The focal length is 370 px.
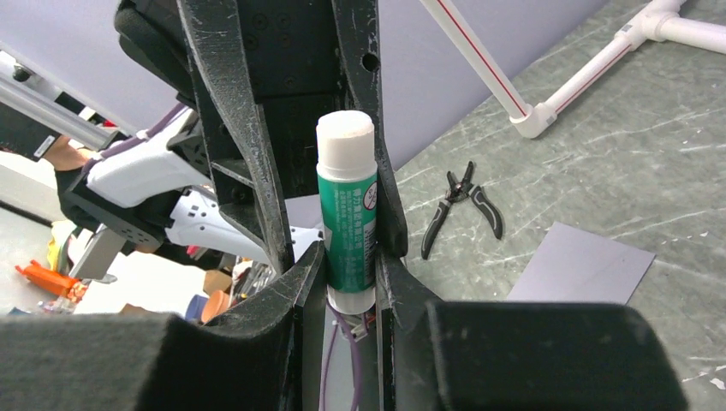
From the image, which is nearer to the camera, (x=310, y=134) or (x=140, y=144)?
(x=310, y=134)

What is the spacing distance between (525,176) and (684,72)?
8.29 inches

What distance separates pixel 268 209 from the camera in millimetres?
124

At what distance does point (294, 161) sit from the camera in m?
0.184

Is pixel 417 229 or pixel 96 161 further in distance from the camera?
pixel 417 229

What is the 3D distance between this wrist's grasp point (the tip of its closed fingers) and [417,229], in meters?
0.484

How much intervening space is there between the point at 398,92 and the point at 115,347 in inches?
27.10

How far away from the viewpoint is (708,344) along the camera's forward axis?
29.8 cm

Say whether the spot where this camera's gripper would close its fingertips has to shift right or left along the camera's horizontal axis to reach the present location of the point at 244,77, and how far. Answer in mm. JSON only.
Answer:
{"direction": "left", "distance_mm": 41}

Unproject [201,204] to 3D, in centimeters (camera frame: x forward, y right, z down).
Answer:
(47.4, -21.5, 0.1)

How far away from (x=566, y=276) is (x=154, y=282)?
117.33 inches

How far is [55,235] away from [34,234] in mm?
279

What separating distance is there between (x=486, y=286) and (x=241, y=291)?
685 mm

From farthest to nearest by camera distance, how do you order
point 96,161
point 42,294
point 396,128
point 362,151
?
1. point 42,294
2. point 396,128
3. point 96,161
4. point 362,151

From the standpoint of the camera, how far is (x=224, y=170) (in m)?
0.162

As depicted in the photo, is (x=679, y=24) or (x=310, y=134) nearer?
(x=310, y=134)

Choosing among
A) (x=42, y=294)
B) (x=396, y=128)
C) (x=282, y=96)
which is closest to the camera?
(x=282, y=96)

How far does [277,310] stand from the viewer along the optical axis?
80mm

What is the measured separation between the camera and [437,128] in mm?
734

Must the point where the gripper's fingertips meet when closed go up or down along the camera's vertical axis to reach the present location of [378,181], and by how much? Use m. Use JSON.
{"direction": "up", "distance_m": 0.027}

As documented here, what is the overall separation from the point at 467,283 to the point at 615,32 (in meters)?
0.428

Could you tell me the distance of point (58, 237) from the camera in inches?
102.51

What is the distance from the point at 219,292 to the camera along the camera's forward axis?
2.704 m

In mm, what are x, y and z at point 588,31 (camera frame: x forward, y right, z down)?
(579, 345, -271)

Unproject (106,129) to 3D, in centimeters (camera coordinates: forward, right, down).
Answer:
(67.9, -48.6, -13.7)

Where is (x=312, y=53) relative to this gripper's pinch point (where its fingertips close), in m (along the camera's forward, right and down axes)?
(0.021, -0.020, -0.088)

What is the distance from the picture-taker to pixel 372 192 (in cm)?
12.2
